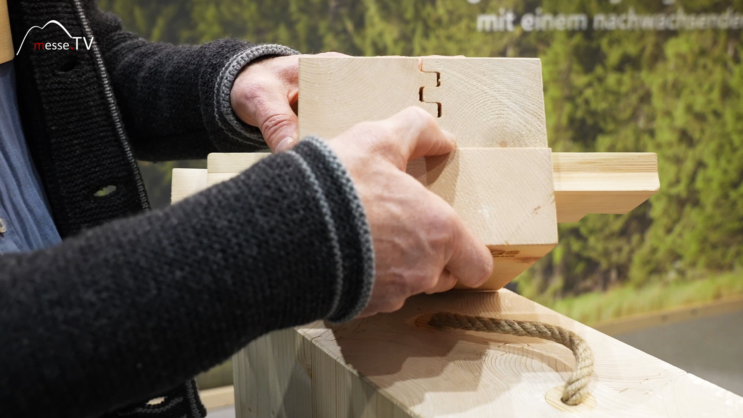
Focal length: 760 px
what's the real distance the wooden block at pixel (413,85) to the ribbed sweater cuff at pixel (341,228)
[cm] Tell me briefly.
Best guess: 15.7 centimeters.
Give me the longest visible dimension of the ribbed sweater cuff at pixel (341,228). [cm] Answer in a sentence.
I make the ribbed sweater cuff at pixel (341,228) about 9.8 centimeters.
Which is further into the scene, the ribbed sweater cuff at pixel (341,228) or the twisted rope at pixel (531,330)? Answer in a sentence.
The twisted rope lies farther out.
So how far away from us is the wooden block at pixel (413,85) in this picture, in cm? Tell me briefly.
About 52.7 centimeters from the camera.
